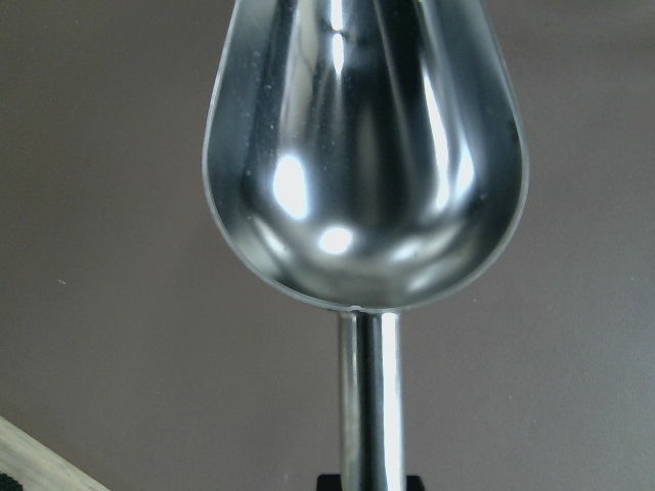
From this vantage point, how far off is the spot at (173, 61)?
0.328 m.

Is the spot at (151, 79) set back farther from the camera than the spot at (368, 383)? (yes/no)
Yes.

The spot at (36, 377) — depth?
0.303 m.

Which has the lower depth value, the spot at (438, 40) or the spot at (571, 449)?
The spot at (438, 40).

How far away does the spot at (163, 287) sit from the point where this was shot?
0.306 m.

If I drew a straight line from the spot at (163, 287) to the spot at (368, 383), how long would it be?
0.228 m.

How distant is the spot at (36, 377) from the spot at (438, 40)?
0.309 m.

